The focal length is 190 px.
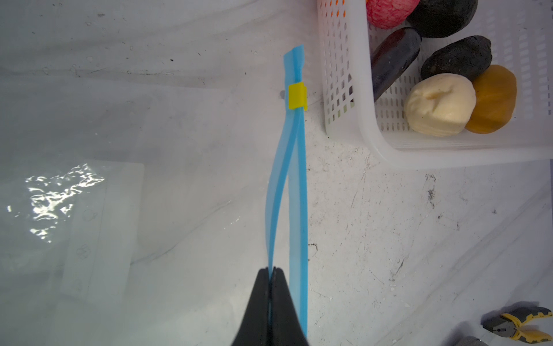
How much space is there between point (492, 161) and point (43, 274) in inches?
15.42

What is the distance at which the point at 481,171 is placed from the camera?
0.331 meters

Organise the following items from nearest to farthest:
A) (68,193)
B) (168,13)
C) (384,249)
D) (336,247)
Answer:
(68,193)
(168,13)
(336,247)
(384,249)

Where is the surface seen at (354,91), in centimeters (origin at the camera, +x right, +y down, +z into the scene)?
(5.8, -5.2, 13.6)

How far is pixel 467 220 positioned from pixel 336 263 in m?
0.251

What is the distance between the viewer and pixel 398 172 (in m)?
0.276

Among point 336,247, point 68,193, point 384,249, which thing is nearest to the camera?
point 68,193

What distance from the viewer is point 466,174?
1.047 feet

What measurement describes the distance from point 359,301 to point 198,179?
244 millimetres

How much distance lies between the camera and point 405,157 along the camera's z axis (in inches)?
5.65

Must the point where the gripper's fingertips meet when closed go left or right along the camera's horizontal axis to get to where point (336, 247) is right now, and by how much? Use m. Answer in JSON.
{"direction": "right", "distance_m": 0.081}

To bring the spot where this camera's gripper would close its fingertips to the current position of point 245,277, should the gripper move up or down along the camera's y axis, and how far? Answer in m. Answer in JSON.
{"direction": "down", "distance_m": 0.056}

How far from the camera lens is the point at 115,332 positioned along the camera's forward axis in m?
0.173

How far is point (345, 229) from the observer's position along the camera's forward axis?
246 mm

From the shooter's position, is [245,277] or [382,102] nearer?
[245,277]

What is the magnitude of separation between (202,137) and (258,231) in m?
0.110

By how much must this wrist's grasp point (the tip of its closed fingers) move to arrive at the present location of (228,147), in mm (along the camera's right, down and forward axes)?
(-45, -73, 114)

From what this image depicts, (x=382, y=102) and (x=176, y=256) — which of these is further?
(x=382, y=102)

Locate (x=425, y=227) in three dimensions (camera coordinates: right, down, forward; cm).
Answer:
(22.7, 7.9, 28.7)

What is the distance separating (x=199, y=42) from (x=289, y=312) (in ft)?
0.761

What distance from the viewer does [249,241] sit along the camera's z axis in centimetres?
21.1

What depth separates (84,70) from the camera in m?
0.173

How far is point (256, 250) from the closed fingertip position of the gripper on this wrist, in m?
0.123

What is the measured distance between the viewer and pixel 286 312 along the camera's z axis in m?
0.068

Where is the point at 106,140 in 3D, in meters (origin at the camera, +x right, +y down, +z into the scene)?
(-0.149, -0.025, 0.176)

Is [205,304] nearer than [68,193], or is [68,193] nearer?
[68,193]

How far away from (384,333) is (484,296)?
21.1cm
